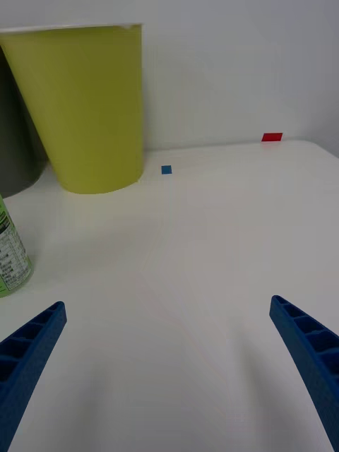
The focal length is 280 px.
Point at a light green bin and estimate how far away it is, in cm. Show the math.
Position in the image: (85, 106)
Edges: (70, 28), (78, 193)
Apparent size = √((78 − 70)² + (193 − 28)²) = 165 px
Physical size ≈ 23.0 cm
Distance from the camera = focal length × physical size / apparent size = 280 × 23.0 / 165 = 39.0 cm
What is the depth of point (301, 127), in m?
0.61
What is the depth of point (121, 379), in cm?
21.4
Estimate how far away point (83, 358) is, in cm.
22.9
